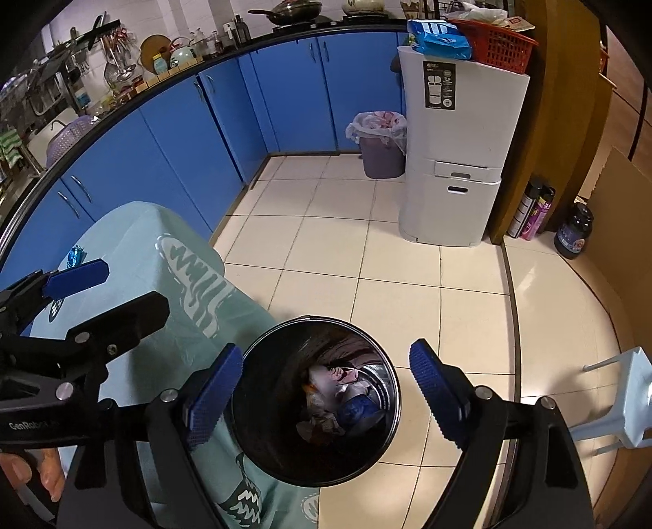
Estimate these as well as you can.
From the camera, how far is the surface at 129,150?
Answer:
Approximately 56.8 centimetres.
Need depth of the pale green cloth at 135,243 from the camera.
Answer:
Its depth is about 27.2 centimetres.
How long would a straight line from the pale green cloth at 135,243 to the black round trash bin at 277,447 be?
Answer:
That's roughly 37.7 centimetres.
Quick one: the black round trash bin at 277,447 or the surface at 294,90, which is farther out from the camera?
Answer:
The surface at 294,90 is deeper.
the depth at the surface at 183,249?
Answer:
30.5 centimetres.
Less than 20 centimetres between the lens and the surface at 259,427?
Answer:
no
